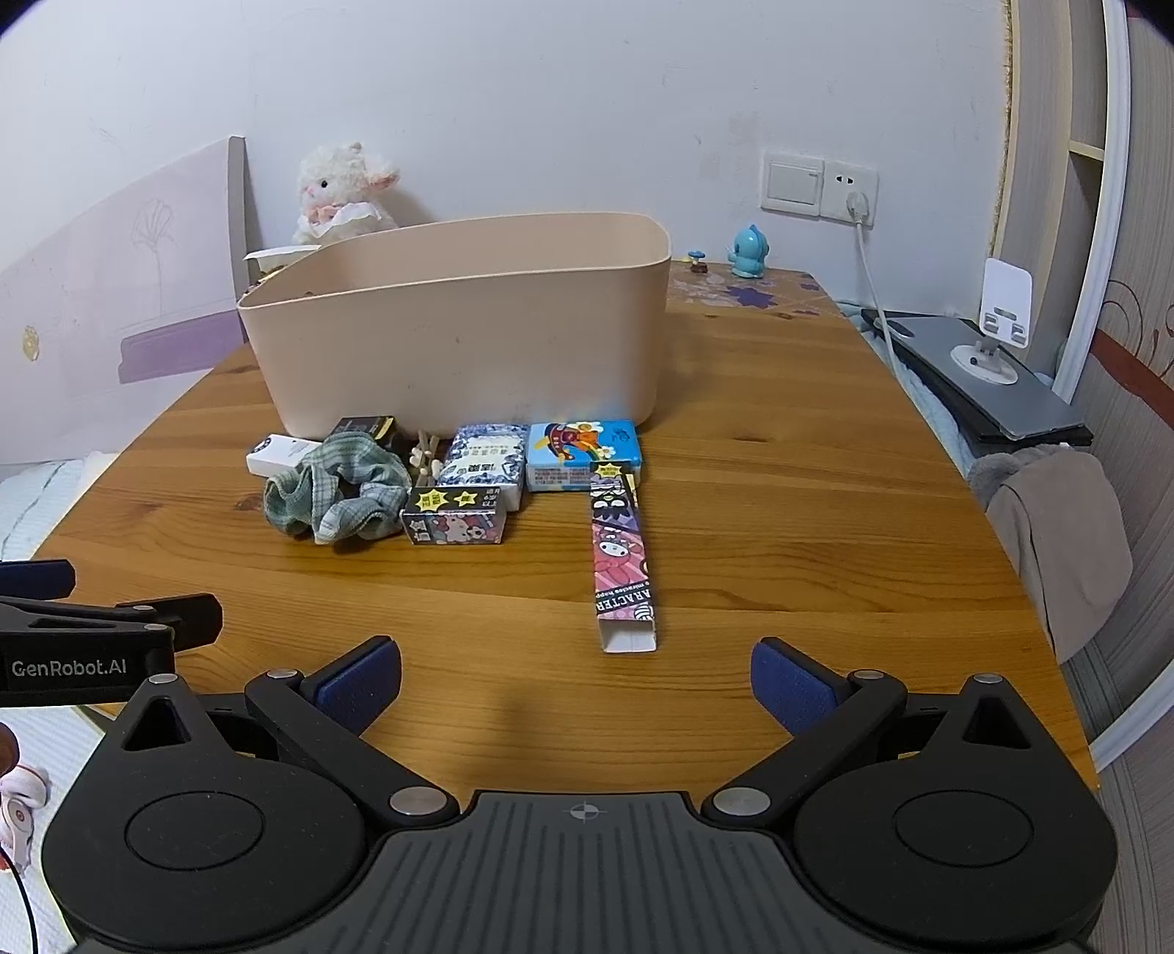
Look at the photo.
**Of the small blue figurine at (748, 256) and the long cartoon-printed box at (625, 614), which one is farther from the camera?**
small blue figurine

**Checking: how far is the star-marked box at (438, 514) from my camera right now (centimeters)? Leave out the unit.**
28

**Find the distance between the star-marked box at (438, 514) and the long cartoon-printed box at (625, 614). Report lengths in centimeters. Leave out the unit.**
11

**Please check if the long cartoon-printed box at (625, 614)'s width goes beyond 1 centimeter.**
Yes.

